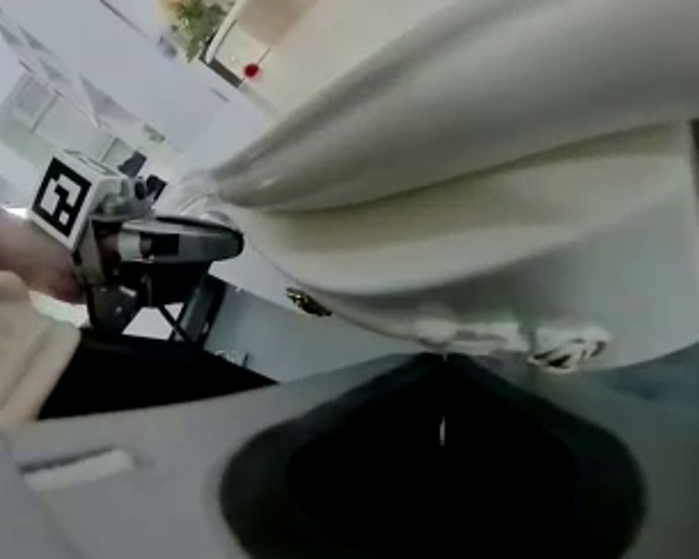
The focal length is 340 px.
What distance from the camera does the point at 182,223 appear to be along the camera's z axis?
1.005ft

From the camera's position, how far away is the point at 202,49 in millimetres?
701

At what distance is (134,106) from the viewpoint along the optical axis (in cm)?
111.7

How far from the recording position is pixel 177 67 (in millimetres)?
1140

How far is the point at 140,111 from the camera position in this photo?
113.2 centimetres

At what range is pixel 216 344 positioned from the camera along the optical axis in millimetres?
2266

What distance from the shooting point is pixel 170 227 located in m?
0.292
